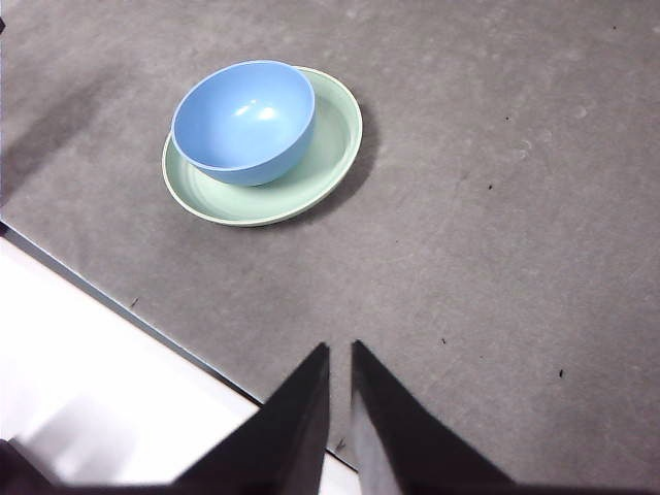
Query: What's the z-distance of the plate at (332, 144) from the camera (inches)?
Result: It's roughly 17.7 inches from the lens.
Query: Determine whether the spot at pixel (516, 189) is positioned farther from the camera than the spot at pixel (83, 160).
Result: No
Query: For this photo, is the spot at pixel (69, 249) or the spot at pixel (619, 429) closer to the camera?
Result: Closer: the spot at pixel (619, 429)
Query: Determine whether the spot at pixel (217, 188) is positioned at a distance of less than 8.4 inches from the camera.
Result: No
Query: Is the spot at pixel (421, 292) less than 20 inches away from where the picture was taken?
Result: Yes
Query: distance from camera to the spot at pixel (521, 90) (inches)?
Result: It's 18.0 inches away.
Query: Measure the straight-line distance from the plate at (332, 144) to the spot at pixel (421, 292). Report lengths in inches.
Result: Around 6.8 inches.
